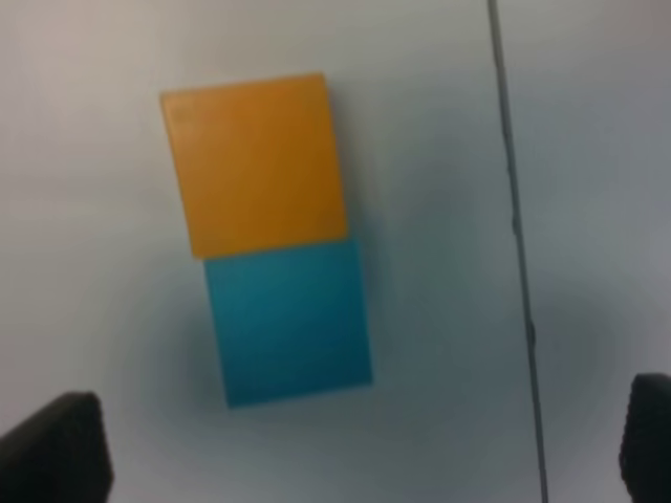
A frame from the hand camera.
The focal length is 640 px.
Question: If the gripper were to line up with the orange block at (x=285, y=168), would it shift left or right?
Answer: left

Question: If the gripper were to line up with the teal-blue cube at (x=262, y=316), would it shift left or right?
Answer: left

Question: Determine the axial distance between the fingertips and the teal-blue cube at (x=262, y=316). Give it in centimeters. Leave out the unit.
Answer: 6.0

